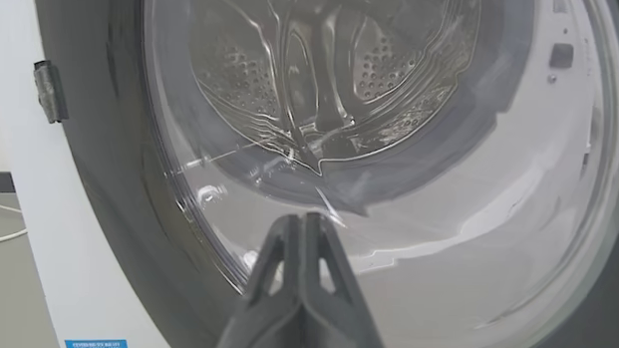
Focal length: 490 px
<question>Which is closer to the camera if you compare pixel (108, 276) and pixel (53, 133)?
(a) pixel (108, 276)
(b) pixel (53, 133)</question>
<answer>b</answer>
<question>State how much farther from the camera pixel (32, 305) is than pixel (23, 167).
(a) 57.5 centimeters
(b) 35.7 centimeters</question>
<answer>b</answer>
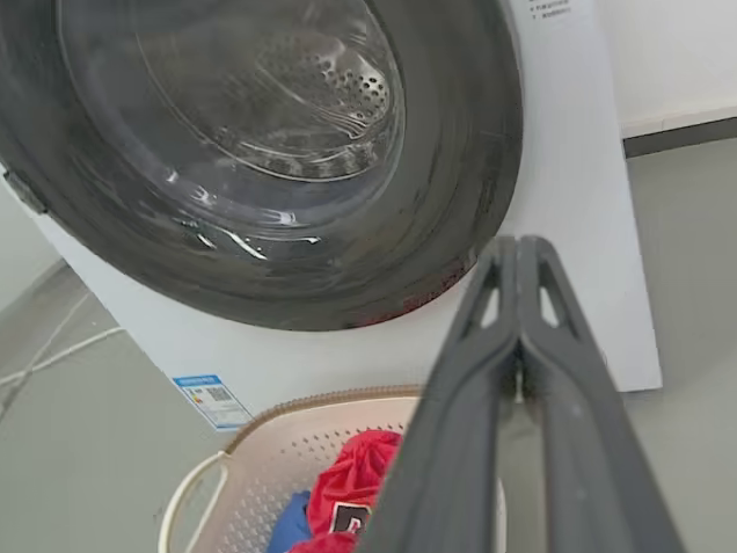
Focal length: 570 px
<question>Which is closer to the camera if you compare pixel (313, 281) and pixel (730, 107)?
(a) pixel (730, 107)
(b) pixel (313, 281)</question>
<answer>b</answer>
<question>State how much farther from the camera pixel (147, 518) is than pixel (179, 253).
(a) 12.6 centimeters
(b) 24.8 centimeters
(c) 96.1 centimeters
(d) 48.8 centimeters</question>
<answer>b</answer>
